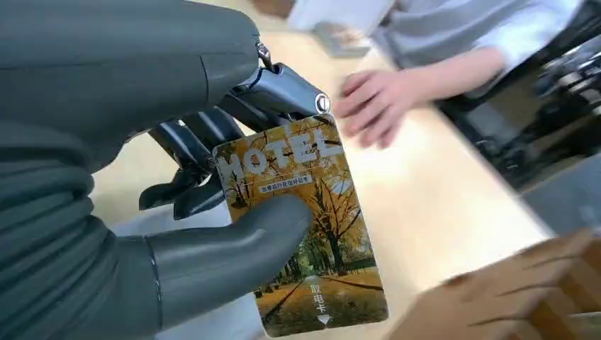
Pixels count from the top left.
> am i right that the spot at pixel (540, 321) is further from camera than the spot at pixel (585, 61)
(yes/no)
No.
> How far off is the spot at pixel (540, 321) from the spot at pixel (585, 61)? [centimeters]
179.1 centimeters.
